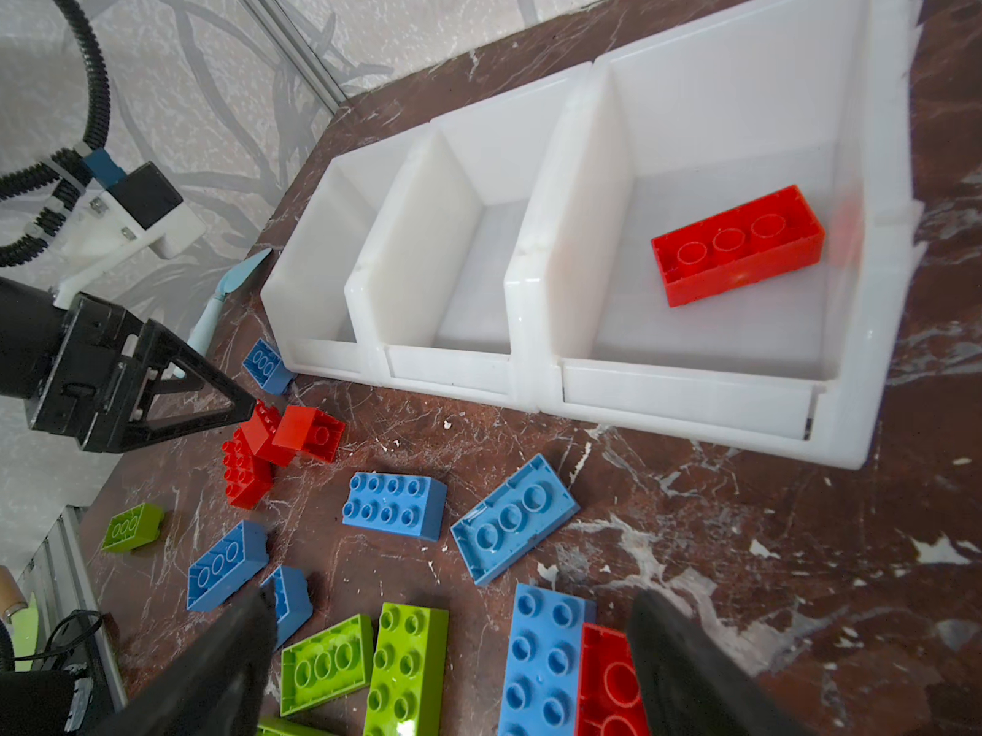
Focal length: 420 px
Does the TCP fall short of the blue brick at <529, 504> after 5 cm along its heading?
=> yes
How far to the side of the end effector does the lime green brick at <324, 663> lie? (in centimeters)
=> 6.9 to the left
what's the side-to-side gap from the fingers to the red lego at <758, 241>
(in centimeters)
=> 15.1 to the right
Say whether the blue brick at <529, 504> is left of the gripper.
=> no
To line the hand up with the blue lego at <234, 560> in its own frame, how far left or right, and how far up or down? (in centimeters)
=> 15.2 to the left, 16.6 down
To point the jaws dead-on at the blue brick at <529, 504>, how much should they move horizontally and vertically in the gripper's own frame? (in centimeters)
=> 4.5 to the right, 6.8 down
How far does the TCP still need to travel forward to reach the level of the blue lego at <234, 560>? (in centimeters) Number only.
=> 15.4
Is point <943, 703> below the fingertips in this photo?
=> yes
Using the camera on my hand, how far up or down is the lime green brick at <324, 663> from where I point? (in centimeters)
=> 16.5 down
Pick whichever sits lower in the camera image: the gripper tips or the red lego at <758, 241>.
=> the gripper tips
